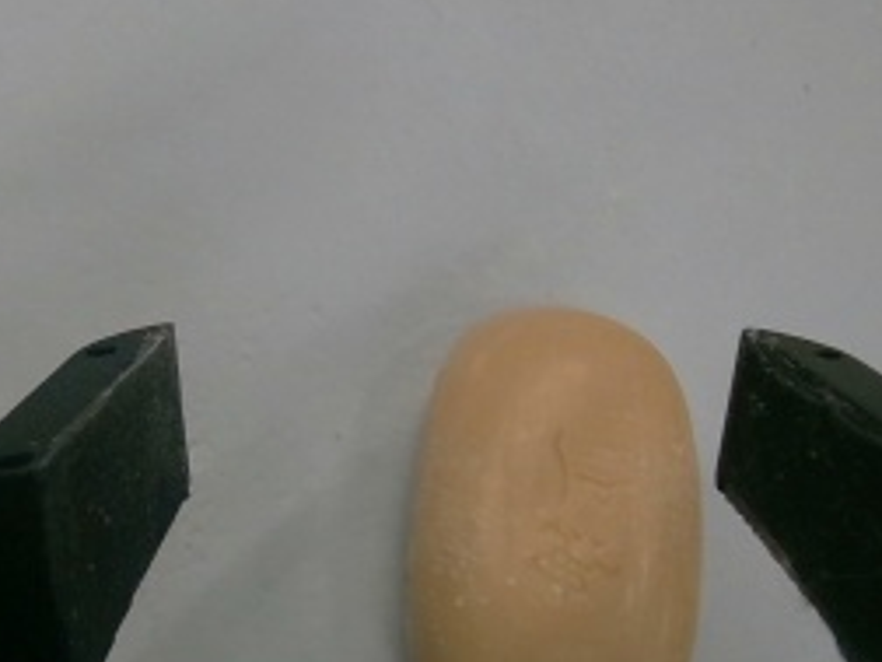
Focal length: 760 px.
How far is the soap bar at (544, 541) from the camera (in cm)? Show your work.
Physical size ≈ 5.8 cm
Endpoints: (407, 541), (701, 541)
Size in pixels = 701 - 407 = 294 px
Depth = focal length × physical size / size in pixels = 760 × 5.8 / 294 = 15.0 cm
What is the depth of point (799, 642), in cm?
16.8
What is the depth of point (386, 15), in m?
0.201
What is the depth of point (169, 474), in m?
0.103
